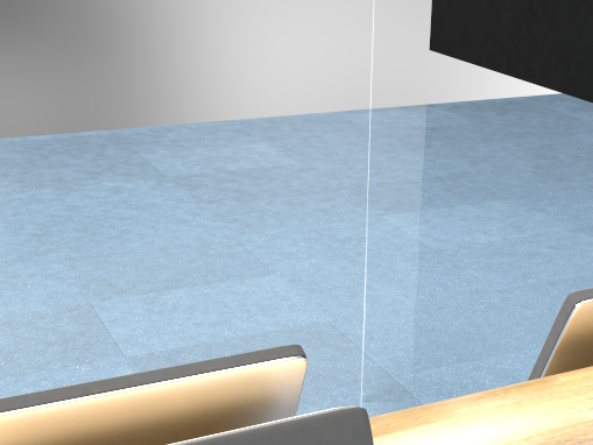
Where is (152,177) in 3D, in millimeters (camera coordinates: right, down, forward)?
(-738, -227, 5414)

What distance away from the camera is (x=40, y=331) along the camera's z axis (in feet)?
11.9

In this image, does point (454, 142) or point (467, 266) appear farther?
point (454, 142)

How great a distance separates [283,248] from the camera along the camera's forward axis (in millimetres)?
4428

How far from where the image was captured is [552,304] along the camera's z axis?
3.86 metres

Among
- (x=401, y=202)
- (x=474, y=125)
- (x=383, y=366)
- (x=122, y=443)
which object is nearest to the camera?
(x=122, y=443)

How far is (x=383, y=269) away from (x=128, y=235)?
3.77 ft

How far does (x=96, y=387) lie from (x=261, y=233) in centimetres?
326

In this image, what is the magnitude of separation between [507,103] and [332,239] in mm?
3177

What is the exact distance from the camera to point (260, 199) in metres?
5.08

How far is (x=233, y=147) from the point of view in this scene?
6013 mm

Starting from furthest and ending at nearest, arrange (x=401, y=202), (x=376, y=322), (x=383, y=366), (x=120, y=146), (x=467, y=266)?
(x=120, y=146) → (x=401, y=202) → (x=467, y=266) → (x=376, y=322) → (x=383, y=366)

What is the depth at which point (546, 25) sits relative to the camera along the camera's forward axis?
25.3ft

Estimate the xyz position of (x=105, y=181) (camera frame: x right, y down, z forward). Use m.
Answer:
(-0.96, -0.21, 5.34)

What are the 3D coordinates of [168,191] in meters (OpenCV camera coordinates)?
(-0.63, -0.15, 5.19)

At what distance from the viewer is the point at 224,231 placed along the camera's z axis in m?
4.63

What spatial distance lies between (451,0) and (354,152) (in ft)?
11.3

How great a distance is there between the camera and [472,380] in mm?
3276

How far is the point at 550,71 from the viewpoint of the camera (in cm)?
774

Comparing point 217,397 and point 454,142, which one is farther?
point 454,142

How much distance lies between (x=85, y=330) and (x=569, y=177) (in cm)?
295

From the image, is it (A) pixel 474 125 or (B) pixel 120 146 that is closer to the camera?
(B) pixel 120 146

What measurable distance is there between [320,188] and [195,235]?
0.93 m
